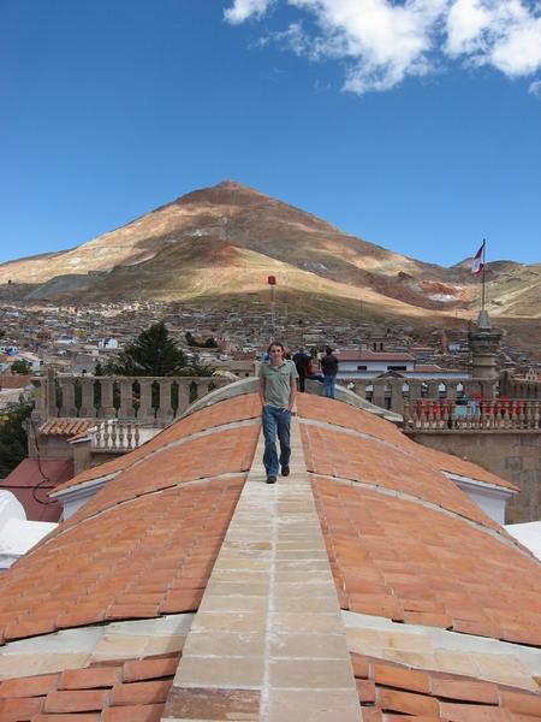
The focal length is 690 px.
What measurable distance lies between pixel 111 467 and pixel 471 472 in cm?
545

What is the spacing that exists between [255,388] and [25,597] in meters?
7.20

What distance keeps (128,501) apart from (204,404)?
199 inches

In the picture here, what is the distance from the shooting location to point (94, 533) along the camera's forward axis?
553 centimetres

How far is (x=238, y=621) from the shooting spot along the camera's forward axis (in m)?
2.86

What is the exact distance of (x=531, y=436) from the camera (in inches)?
580

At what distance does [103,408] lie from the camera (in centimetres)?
1872

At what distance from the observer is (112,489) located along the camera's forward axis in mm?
7605

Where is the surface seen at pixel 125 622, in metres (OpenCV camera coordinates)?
(-0.69, 1.25, 3.27)

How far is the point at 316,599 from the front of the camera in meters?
3.08

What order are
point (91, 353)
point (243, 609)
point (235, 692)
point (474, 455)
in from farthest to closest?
point (91, 353) > point (474, 455) > point (243, 609) > point (235, 692)

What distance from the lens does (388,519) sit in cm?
521

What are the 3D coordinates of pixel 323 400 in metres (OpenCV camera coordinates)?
(0.86, 0.63, 11.07)

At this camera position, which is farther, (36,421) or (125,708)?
(36,421)

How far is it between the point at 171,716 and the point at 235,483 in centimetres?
366

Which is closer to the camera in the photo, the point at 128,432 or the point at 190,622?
the point at 190,622

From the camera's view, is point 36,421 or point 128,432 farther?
point 36,421

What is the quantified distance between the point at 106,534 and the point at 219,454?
196 cm

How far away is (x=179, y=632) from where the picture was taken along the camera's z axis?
3074mm

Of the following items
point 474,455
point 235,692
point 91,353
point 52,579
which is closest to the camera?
point 235,692

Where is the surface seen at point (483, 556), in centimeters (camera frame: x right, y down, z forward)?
(158, 145, 508)

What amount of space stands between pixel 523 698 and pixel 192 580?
1675 mm

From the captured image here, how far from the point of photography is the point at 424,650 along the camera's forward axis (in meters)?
3.13
